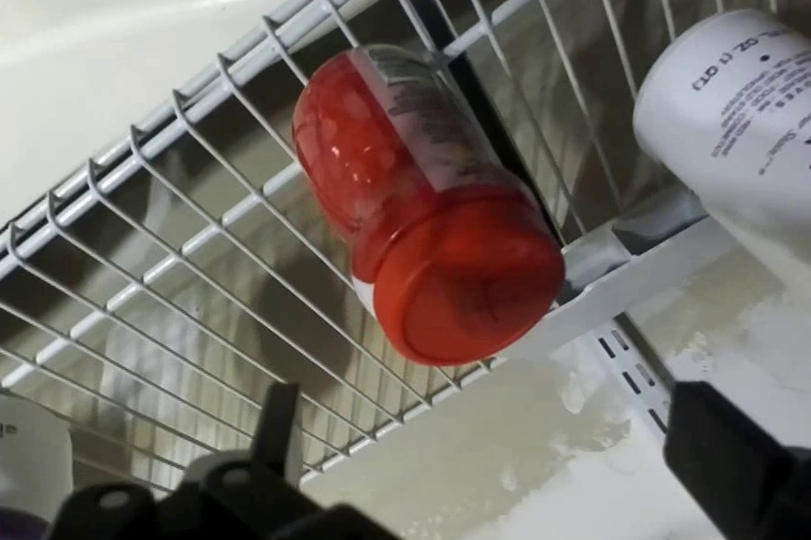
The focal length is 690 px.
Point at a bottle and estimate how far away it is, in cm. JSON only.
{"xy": [432, 213], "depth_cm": 21.4}
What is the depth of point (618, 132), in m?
0.369
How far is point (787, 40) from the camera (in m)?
0.302
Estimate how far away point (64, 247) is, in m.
0.316
